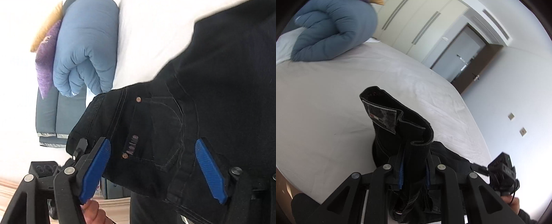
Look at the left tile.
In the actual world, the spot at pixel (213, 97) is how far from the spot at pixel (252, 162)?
8.8 centimetres.

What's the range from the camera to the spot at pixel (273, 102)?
9.8 centimetres.

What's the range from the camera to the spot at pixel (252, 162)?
11.0 centimetres.

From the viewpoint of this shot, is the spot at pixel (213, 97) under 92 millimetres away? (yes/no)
No.

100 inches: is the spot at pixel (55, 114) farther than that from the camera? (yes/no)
No.

